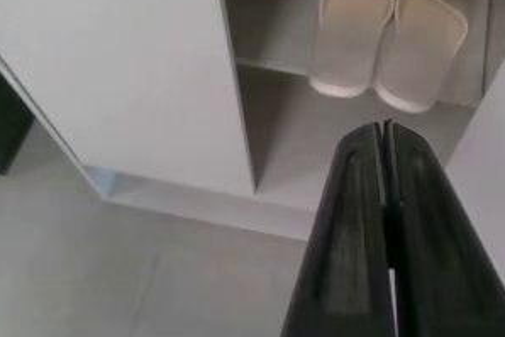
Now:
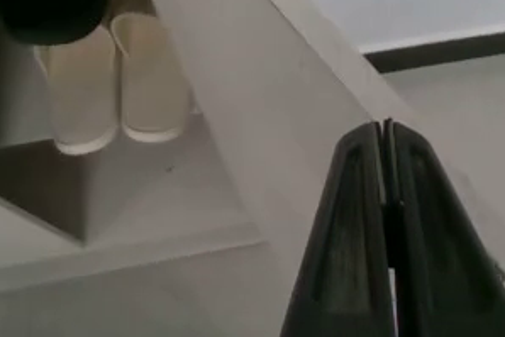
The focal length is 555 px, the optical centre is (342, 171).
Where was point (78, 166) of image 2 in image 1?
[274, 120]
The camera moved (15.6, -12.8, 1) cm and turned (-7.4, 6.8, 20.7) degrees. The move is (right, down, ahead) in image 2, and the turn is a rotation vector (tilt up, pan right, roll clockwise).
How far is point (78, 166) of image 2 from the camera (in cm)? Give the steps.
Match in image 1: (274, 120)
Lens distortion: small
With the camera's turn undone = (274, 120) rotated by (7.4, -6.8, -20.7) degrees = (178, 87)
Shift in x = 178 - 78 = 100 px
Pixels from centre = 178 - 342 = -164 px
Depth = (focal length * move right - pixels from centre * move ahead) / shift = (555 * 15.6 - (-164) * 1) / 100 = (8658 - (-164)) / 100 = 8822 / 100 = 88.2 cm
